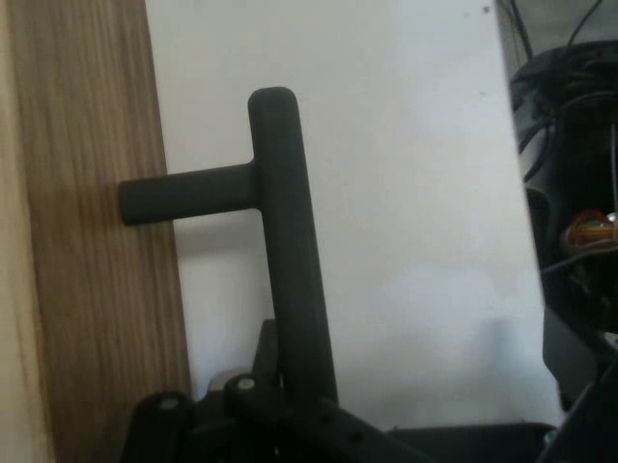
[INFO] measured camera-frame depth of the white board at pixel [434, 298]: 9.1 in.
